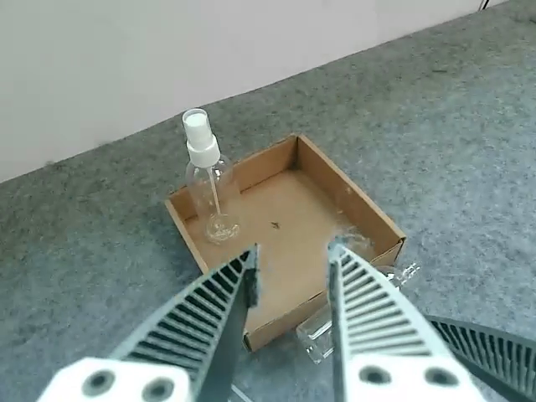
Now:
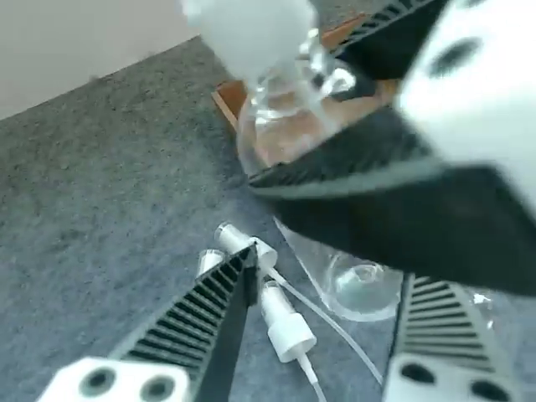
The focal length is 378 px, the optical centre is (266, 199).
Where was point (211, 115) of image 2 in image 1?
[162, 210]
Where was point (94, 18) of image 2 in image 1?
[55, 116]
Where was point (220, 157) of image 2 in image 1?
[170, 253]
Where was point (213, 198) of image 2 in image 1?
[163, 294]
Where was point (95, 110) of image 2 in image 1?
[50, 198]
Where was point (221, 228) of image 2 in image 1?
hidden
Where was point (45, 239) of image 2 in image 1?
[4, 333]
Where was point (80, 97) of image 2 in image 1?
[36, 182]
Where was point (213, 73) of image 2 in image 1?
[164, 167]
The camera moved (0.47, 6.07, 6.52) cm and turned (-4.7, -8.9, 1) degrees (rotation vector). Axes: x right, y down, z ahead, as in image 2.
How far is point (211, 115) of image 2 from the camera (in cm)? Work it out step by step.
Same point in image 1: (162, 210)
Lens distortion: small
Without the rotation = (162, 210) rotated by (4.7, 8.9, -1) degrees = (223, 180)
Shift in y = 180 - 115 = 65 px
Pixels from centre = 180 - 199 = -19 px
Depth = (focal length · move down - pixels from centre · move ahead) / shift = (378 · 6.07 - (-19) · 6.52) / 65 = (2294.46 - (-123.88)) / 65 = 2418.34 / 65 = 37.2 cm
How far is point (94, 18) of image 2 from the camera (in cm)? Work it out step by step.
Same point in image 1: (55, 116)
Lens distortion: small
Without the rotation = (55, 116) rotated by (4.7, 8.9, -1) degrees = (121, 93)
Shift in y = 93 - 18 = 75 px
Pixels from centre = 93 - 199 = -106 px
Depth = (focal length · move down - pixels from centre · move ahead) / shift = (378 · 6.07 - (-106) · 6.52) / 75 = (2294.46 - (-691.12)) / 75 = 2985.58 / 75 = 39.8 cm
